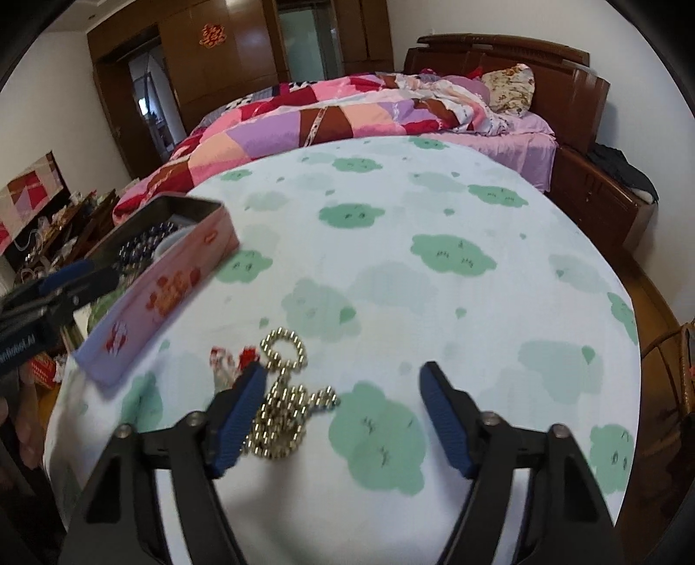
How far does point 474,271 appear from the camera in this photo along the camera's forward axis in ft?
0.60

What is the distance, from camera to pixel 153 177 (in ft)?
2.43

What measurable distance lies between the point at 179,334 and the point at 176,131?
5060 mm

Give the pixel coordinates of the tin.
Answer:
(174, 278)

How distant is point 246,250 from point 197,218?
9.6 centimetres

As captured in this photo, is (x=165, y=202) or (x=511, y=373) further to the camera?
(x=165, y=202)

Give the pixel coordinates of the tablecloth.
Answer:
(435, 209)

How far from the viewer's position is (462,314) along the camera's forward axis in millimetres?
162

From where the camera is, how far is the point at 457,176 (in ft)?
0.90

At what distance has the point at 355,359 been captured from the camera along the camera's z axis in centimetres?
15.5

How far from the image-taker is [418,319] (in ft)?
0.54

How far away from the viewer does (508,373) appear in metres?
0.13

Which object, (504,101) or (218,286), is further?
(504,101)

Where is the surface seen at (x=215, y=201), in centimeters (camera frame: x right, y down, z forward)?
(-12.1, -9.3, 22.9)

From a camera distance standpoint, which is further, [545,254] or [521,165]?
[521,165]

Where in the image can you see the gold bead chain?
(282, 404)

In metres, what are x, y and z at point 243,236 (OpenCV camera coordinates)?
(-0.099, -0.063, 0.259)

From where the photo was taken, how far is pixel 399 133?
31.56 inches

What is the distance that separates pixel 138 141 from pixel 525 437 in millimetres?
4196

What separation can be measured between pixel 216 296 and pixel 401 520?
20.5cm
